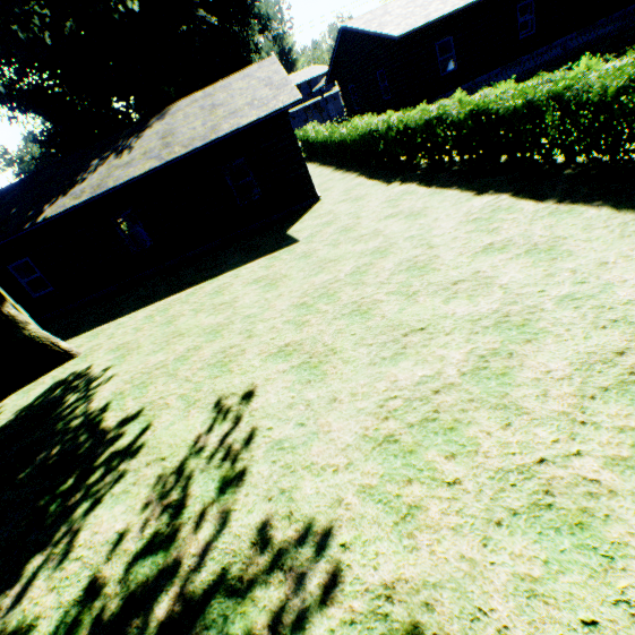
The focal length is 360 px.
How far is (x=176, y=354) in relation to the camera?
24.9 ft

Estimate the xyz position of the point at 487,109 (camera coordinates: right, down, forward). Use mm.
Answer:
(4068, -4999, 8858)

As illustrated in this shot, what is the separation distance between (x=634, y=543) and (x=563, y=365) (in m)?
1.75

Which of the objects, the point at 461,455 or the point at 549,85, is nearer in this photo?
the point at 461,455

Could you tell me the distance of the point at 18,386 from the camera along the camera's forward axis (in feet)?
32.0

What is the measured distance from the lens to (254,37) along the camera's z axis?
95.6 feet

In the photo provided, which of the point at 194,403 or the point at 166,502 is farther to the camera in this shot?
the point at 194,403

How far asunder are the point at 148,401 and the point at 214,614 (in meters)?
4.13

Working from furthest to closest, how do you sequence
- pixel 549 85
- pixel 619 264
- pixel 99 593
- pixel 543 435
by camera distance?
pixel 549 85
pixel 619 264
pixel 99 593
pixel 543 435

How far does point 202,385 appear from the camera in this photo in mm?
6139

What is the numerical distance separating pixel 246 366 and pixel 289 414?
1.72 metres

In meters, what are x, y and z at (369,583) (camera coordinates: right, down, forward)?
(0.39, 2.03, 2.76)

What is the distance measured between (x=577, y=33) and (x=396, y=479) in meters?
29.3

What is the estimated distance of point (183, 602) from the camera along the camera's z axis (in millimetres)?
3146

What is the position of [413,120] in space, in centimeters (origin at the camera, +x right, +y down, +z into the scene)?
(314, -645, 1201)

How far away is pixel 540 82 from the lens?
816cm

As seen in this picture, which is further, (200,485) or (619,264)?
(619,264)

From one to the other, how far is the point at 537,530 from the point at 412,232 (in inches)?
262

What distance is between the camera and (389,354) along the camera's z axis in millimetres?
4963

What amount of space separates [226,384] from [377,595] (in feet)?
12.7

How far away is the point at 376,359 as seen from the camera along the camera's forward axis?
4.99 metres

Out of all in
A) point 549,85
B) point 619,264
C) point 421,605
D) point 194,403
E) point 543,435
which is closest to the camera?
point 421,605

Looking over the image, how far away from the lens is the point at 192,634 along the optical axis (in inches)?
114
